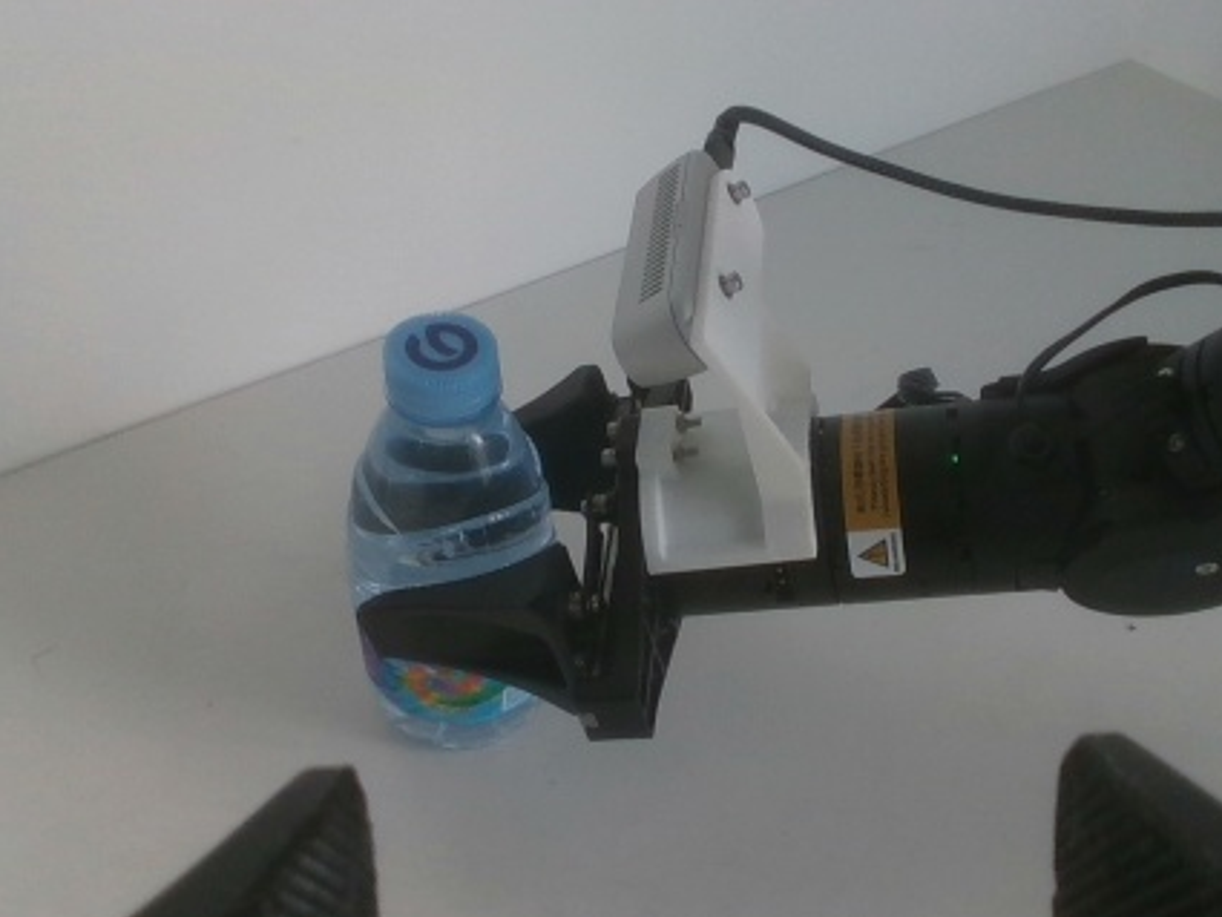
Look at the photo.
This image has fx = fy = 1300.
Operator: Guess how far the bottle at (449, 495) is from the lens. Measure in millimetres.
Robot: 386
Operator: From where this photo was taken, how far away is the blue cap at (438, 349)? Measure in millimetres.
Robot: 380
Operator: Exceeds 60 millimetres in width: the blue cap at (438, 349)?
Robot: nope
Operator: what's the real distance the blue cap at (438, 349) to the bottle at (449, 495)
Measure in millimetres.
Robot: 43
